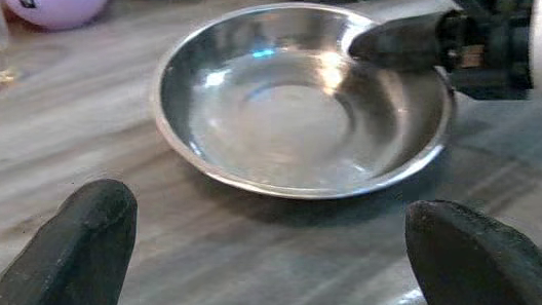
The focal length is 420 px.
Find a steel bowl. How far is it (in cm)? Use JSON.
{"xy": [262, 99], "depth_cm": 26.9}
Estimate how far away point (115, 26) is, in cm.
44.8
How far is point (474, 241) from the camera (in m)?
0.074
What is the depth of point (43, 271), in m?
0.062
